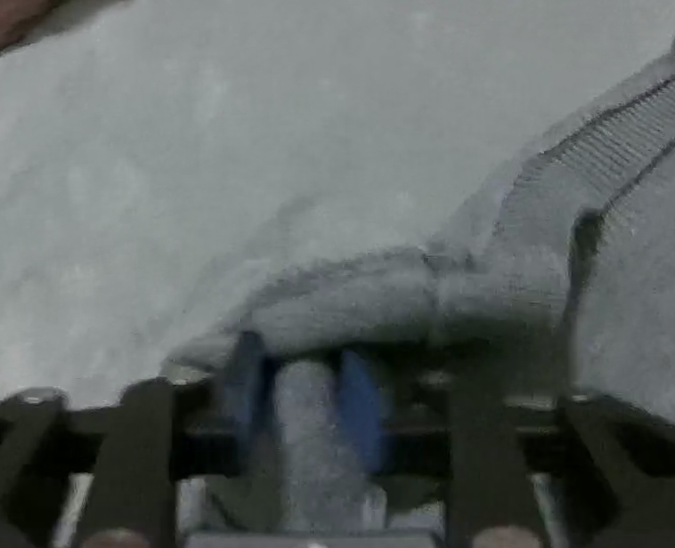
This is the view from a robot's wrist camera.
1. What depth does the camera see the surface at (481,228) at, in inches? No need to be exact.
7 in.
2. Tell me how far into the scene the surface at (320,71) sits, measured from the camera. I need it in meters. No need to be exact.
0.27 m.
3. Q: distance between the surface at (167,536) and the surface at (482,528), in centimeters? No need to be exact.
3 cm.
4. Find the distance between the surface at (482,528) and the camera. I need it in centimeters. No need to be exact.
7 cm.
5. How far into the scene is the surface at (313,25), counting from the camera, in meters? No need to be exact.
0.30 m.
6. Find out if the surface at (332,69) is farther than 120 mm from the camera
Yes.
